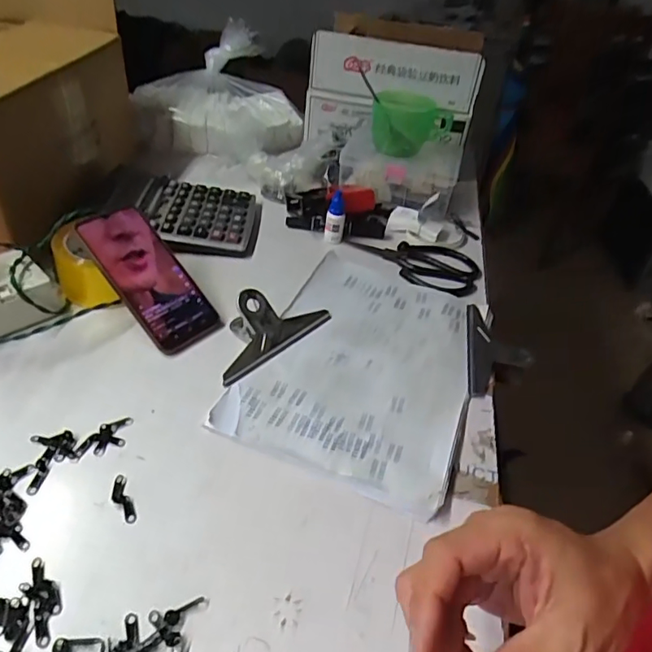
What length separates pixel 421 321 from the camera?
60.1cm

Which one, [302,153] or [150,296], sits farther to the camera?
[302,153]

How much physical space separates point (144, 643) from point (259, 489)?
12.7cm

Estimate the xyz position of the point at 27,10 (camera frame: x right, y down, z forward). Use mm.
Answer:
(-429, -454, 754)

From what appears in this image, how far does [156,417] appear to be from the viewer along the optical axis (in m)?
0.470

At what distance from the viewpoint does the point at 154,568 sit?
0.365m

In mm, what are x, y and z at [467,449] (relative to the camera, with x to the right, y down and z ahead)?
(126, 111, 470)

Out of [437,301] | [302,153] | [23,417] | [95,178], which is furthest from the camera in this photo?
[302,153]

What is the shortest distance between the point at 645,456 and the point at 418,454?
1454 millimetres

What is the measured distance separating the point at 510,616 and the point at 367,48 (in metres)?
0.794

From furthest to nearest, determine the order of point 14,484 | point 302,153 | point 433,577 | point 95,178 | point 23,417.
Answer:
1. point 302,153
2. point 95,178
3. point 23,417
4. point 14,484
5. point 433,577

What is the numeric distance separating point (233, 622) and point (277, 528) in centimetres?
6.9

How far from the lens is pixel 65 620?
1.098 feet

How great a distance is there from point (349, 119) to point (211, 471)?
67.1cm

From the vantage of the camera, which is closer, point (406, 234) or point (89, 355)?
point (89, 355)

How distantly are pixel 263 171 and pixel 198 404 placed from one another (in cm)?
44.1

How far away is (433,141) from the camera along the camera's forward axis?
85.1cm

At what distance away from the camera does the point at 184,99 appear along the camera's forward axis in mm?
932

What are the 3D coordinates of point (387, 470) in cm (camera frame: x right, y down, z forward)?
(5.1, 12.0, 43.7)

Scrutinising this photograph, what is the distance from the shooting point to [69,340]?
0.534 meters

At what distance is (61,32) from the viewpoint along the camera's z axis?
708 mm

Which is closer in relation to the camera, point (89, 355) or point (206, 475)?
point (206, 475)

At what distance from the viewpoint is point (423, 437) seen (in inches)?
18.42
